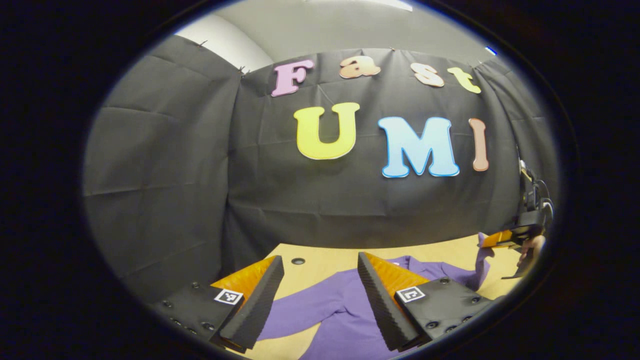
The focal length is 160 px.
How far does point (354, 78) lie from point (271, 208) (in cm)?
93.4

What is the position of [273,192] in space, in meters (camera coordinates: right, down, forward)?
(-0.239, 0.050, 0.803)

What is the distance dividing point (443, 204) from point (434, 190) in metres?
0.095

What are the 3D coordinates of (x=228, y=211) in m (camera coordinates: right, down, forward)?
(-0.583, 0.203, 0.892)

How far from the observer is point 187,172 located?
618 mm

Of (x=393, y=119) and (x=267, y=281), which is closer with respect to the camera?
(x=267, y=281)

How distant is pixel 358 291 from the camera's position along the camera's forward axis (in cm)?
33.1

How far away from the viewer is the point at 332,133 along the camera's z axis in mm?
733

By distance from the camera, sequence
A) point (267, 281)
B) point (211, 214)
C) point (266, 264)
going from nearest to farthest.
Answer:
point (267, 281), point (266, 264), point (211, 214)

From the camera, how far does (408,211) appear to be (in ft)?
1.970

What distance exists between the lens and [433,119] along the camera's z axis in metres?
0.540

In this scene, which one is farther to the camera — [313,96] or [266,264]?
[313,96]

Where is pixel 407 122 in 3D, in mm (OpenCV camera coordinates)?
(404, -319, 602)

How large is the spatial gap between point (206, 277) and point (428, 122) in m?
1.457

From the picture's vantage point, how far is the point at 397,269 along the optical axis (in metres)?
0.097

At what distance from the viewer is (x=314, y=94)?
771 millimetres

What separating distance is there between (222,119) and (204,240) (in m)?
0.877

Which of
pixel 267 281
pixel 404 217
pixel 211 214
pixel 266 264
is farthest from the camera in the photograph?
pixel 211 214

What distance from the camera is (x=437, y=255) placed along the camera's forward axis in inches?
17.67

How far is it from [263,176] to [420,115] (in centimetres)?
87.6

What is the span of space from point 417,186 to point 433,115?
0.413 meters

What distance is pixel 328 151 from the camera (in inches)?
28.43

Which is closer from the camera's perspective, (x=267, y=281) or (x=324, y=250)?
(x=267, y=281)
